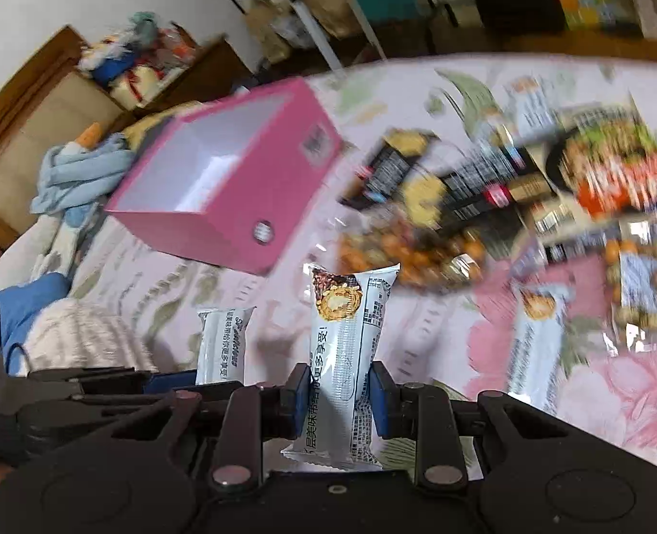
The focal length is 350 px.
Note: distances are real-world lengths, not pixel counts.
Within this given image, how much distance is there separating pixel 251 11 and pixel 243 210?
1767mm

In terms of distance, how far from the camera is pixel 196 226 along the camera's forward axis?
0.328 meters

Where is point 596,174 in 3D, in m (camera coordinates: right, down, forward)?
(0.194, -0.071, 0.201)

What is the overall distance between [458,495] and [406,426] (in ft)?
0.152

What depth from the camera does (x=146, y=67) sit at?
113.9 cm

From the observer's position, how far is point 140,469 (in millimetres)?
50

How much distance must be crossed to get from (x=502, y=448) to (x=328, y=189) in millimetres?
371

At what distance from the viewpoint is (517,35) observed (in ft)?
3.716

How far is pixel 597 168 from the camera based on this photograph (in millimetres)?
202

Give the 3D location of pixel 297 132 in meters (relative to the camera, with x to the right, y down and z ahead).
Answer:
(-0.034, -0.147, 0.372)

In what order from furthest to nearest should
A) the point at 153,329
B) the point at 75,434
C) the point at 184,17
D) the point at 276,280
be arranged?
the point at 184,17 > the point at 153,329 > the point at 276,280 > the point at 75,434

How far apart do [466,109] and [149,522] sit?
0.440 meters

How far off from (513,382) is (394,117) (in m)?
0.356

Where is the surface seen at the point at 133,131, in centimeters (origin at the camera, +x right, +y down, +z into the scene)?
(-70.1, -49.8, 109.3)

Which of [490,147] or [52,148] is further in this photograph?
[52,148]

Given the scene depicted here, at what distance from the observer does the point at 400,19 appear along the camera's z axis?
1.239 m

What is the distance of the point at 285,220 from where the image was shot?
0.383m

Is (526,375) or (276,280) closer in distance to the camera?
(526,375)

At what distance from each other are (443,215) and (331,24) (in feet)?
5.097

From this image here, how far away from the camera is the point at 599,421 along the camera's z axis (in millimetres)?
156

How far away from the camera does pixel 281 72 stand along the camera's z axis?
1757 mm

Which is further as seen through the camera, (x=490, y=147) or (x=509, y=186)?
(x=490, y=147)

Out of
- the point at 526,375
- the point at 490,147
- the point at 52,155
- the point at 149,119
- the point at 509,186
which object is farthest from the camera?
the point at 149,119
